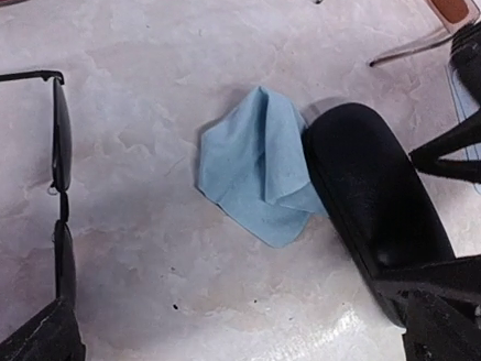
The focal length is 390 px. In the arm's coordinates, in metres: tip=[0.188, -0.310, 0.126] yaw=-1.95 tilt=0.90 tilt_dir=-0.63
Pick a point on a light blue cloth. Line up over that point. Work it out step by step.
Light blue cloth: pixel (252, 175)
Where the gripper would land: (176, 304)
Gap right in the picture ≈ 0.045 m
Gap up in the picture ≈ 0.078 m
Picture right, in the arm's axes = (cos(yaw), sin(yaw)) = (cos(-1.95), sin(-1.95)) = (-0.370, -0.929)
Picture up, in the arm's axes = (-sin(yaw), cos(yaw)) = (0.929, -0.370)
Move = gap right · picture right + gap up · picture up = 0.045 · (-0.370, -0.929) + 0.078 · (0.929, -0.370) = (0.056, -0.071) m
New position = tip + move = (0.188, -0.310) + (0.056, -0.071) = (0.244, -0.381) m
Length of the move = √(0.056² + (-0.071)²) = 0.090 m
Lined up to begin with (within 0.02 m)? 0.090 ≥ 0.02, so no
